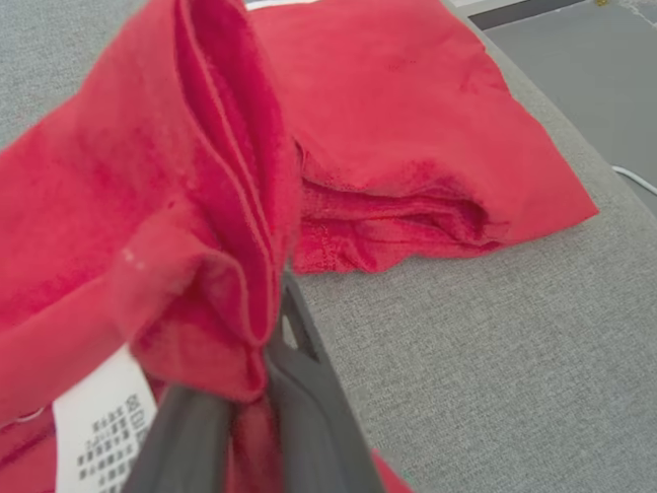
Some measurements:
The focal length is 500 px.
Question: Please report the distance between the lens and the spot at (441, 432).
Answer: 18.9 centimetres

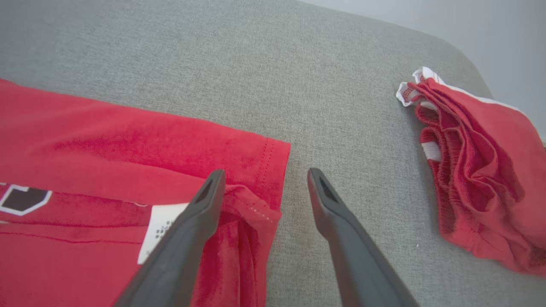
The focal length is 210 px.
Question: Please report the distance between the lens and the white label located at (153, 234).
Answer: 11.9 centimetres

